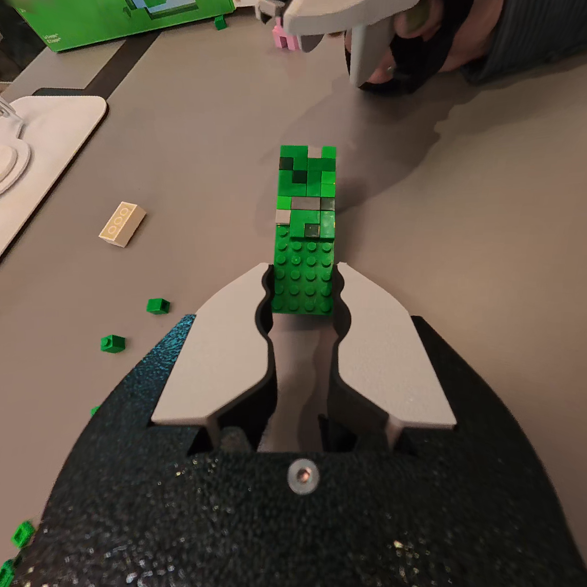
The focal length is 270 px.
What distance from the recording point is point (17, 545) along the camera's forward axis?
0.144 metres

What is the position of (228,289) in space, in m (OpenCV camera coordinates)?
(-0.025, -0.002, 0.108)

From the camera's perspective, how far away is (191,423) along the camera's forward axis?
64 millimetres

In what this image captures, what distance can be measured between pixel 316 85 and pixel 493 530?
0.281 m

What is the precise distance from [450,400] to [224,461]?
54 mm

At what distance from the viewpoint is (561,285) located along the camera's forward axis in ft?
0.432

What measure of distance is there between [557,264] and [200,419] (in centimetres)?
17.7

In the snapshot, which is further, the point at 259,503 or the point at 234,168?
the point at 234,168

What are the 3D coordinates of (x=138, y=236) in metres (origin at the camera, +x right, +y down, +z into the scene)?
(-0.117, -0.043, 0.208)

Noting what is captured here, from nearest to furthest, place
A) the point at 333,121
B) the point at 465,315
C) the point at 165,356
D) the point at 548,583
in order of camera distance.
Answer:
1. the point at 548,583
2. the point at 165,356
3. the point at 465,315
4. the point at 333,121

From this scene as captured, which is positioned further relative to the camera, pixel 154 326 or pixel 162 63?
pixel 162 63

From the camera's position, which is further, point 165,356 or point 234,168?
point 234,168

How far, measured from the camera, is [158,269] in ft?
0.633

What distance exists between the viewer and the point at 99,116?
0.904 feet

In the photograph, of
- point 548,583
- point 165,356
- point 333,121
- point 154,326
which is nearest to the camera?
point 548,583

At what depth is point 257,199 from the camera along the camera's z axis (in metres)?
0.196

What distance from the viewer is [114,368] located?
172mm

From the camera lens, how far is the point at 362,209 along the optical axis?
0.173m

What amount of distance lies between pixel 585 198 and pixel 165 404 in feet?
0.718

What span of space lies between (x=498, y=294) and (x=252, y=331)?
12.8cm

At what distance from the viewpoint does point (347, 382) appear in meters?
0.072

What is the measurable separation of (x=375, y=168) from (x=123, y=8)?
36.2 cm

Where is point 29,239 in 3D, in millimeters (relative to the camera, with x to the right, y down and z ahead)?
(-222, -46, 235)
